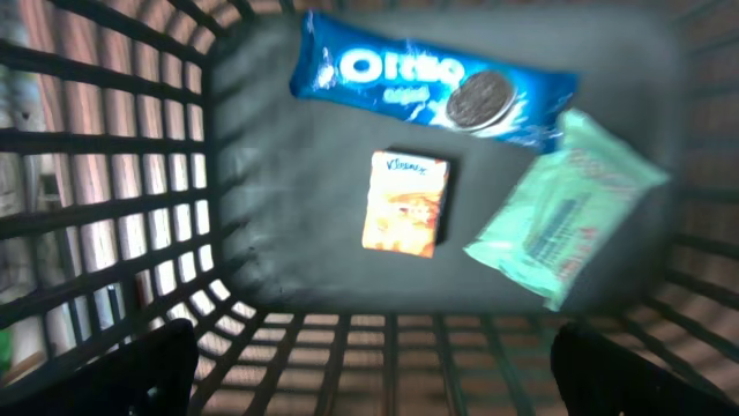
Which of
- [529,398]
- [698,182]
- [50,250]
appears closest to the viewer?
[50,250]

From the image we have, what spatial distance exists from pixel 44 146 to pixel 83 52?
53 millimetres

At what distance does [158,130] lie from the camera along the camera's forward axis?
0.238 m

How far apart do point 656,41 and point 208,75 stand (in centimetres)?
33.4

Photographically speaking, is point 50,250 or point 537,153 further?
point 537,153

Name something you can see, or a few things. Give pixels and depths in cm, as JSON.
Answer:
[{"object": "small orange box", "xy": [403, 202], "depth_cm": 27.2}, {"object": "blue Oreo pack", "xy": [427, 86], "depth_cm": 26.7}, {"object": "pale green soft pack", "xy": [567, 214], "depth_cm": 27.1}]

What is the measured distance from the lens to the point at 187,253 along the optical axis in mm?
268

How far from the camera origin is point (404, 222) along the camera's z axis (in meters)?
0.274

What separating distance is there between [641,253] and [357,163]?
0.232 m

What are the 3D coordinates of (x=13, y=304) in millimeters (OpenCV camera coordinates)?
(-151, 40, 156)

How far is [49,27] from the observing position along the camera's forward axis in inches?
6.61

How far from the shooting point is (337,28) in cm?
26.6

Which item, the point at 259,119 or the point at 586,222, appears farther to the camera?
the point at 259,119

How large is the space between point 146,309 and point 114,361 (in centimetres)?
18.2

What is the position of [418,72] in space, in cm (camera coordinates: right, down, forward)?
(3.2, -9.7, 26.6)

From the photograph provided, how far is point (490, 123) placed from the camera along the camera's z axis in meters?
0.267

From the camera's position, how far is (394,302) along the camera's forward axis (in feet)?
1.004

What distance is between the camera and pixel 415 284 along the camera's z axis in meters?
0.304
